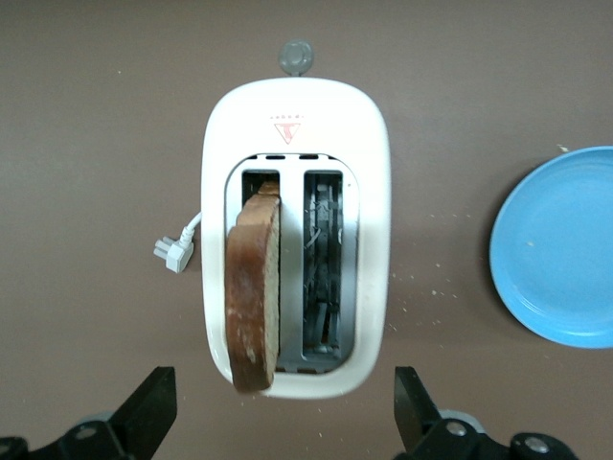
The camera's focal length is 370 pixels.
viewer distance to the surface at column 85, row 33: 40.2cm
more distant of the surface at column 500, row 289 / the surface at column 142, row 416: the surface at column 500, row 289
the surface at column 506, row 99 camera range: 37.1cm
measured depth of the surface at column 389, row 287: 40.7cm
true distance the surface at column 142, row 416 to the surface at column 66, row 265: 39.7cm
the surface at column 51, row 191 distance from viewpoint: 42.9cm
